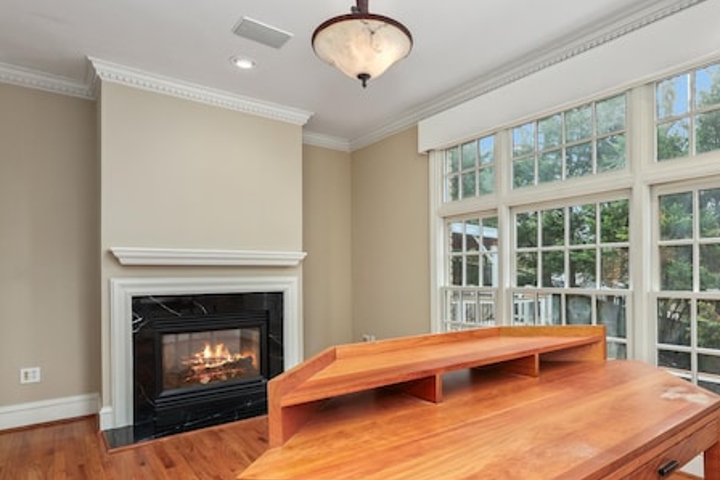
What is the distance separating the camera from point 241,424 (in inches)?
143

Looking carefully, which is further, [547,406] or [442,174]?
[442,174]

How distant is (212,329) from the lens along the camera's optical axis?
3.95 metres

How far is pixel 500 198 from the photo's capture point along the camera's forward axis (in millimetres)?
3459

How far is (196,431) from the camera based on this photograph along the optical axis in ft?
11.5

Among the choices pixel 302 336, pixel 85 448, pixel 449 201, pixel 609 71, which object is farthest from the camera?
pixel 302 336

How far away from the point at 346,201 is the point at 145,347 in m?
2.50

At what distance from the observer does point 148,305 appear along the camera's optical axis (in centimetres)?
368

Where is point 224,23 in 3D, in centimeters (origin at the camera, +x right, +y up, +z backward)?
(-83, 135, -291)

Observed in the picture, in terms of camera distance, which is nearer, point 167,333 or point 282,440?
point 282,440

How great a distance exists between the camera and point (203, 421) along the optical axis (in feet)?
11.9

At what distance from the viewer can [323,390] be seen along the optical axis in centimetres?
117

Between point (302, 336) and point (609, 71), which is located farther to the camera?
point (302, 336)

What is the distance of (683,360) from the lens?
7.79 feet

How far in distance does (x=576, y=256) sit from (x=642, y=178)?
67cm

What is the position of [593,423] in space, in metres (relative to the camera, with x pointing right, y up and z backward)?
(0.62, -0.49, -1.14)

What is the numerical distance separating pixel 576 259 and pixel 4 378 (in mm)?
4269

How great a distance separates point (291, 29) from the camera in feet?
9.60

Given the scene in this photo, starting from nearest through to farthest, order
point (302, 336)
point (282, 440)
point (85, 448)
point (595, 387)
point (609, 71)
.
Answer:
1. point (282, 440)
2. point (595, 387)
3. point (609, 71)
4. point (85, 448)
5. point (302, 336)

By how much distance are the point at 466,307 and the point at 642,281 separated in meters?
1.52

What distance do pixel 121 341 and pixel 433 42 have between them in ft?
10.2

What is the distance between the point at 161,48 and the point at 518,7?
94.2 inches

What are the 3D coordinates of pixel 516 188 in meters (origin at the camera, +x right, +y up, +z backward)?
(1.22, 0.40, -3.37)
